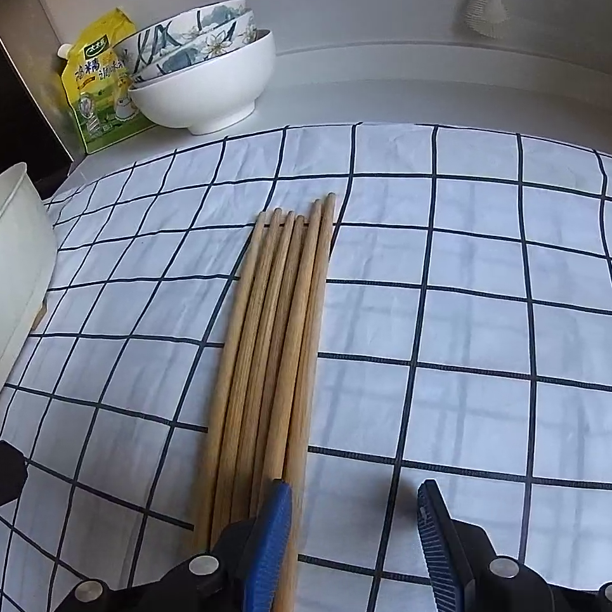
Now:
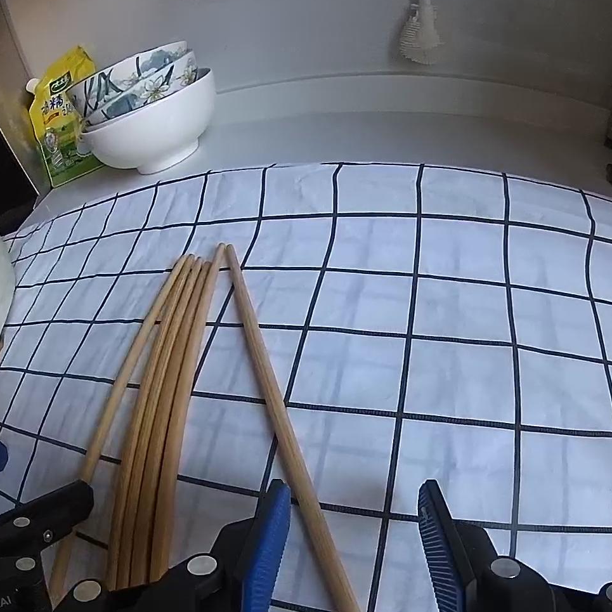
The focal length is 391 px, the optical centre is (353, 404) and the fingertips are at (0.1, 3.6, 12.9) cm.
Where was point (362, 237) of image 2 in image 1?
[464, 200]
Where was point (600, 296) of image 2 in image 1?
out of view
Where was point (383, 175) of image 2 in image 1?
[481, 140]
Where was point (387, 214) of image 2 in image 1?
[486, 179]
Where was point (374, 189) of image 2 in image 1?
[473, 153]
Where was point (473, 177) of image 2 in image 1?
[567, 151]
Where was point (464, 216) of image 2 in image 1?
[564, 188]
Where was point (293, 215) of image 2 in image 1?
[388, 174]
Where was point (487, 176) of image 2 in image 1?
[581, 151]
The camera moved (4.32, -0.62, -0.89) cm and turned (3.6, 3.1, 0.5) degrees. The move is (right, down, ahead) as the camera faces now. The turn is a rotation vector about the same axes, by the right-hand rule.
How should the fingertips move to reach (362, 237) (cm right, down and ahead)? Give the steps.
Match in image 1: (464, 200)
Lens distortion: too large to triangulate
Depth by eye ≈ 20.0 cm
Right of the camera ≈ 0.5 cm
Down from the camera ≈ -9.1 cm
From the fingertips = (right, down, depth) - fingertips = (0.5, -9.1, 20.0) - (0.1, 3.6, 12.9) = (0.4, -12.7, 7.1) cm
If I closed now, would that point be between the fingertips? no
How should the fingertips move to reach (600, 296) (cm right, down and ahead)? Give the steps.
Match in image 1: out of view, so can't triangulate
Depth by eye ≈ 17.2 cm
Right of the camera ≈ 13.2 cm
Down from the camera ≈ -5.7 cm
From the fingertips = (right, down, depth) - fingertips = (13.2, -5.7, 17.2) - (0.1, 3.6, 12.9) = (13.1, -9.3, 4.3) cm
If I closed now, would that point be between the fingertips? no
